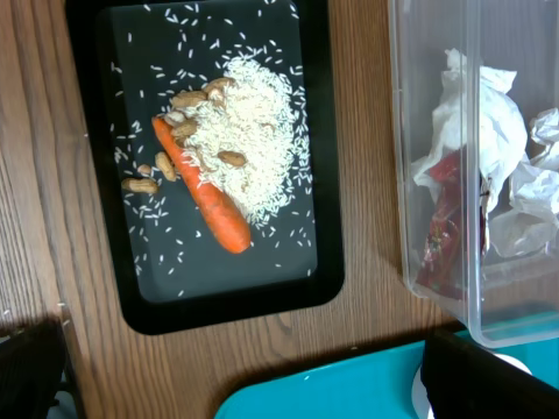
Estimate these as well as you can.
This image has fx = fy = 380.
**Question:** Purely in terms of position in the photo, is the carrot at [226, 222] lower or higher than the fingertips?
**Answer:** higher

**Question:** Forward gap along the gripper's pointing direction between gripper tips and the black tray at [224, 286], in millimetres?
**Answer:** 209 millimetres

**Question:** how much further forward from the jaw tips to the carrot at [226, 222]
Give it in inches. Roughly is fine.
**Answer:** 8 inches

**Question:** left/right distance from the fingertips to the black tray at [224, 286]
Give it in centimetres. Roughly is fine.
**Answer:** left by 2 centimetres

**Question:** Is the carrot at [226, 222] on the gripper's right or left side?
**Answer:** left

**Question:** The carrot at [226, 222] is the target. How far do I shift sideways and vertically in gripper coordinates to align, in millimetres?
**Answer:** left by 15 millimetres, then down by 74 millimetres

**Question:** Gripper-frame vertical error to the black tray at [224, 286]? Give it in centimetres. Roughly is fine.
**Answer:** down by 14 centimetres

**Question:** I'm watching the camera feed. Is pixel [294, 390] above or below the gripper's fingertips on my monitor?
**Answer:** below

